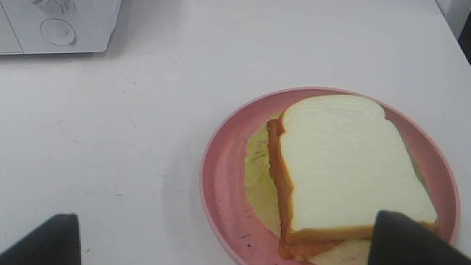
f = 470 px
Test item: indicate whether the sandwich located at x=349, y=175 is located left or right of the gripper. right
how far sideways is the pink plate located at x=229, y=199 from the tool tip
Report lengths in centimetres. 0.9cm right
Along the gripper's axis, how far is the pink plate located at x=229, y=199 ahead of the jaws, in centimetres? about 25.4cm
